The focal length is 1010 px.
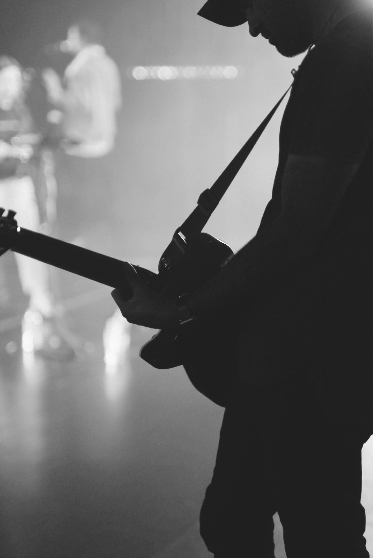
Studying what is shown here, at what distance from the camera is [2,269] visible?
7100mm

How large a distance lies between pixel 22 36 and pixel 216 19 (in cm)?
569

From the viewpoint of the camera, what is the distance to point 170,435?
3.83 m

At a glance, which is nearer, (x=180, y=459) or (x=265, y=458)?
(x=265, y=458)

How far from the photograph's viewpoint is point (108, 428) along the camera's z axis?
3976 millimetres

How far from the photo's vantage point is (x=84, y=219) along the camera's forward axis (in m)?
8.61

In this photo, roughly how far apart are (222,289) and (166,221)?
8.19 m

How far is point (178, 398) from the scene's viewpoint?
14.4ft

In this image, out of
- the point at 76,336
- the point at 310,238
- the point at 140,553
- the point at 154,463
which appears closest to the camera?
the point at 310,238

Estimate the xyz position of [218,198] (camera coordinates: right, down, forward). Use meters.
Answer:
(0.06, -0.14, 1.82)

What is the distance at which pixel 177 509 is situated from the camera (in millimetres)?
3053

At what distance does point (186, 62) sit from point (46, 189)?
14.0 feet

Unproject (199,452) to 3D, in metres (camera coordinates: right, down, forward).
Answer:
(0.05, 0.62, 3.61)

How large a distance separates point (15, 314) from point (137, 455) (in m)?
3.00

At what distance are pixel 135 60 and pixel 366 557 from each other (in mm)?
7964

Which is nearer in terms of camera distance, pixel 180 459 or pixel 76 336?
pixel 180 459

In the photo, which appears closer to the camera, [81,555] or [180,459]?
[81,555]

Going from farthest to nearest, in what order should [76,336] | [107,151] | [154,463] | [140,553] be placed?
[107,151], [76,336], [154,463], [140,553]

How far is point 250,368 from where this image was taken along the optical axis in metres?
1.61

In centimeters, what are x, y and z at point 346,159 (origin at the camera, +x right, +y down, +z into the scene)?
(23, -17, 145)

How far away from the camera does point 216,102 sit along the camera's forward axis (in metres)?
9.92

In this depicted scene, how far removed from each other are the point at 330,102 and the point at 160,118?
27.5 feet

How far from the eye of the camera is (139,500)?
3.13m
